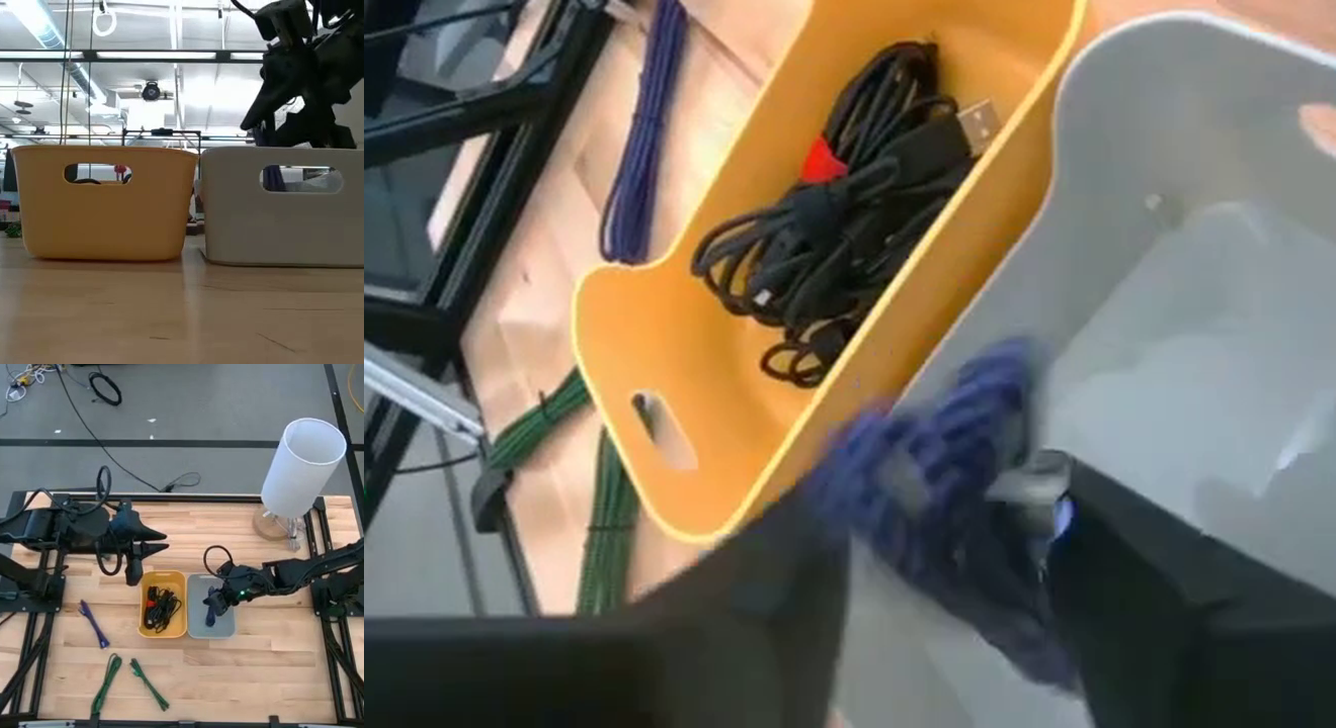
Horizontal alignment with the grey bin at (1301, 345) requires moving which way, left or right? Reply in plain English.
That's right.
Depth reading at the grey bin at (1301, 345) in centimetres? Reply in plain English.
Depth: 17.1 cm.
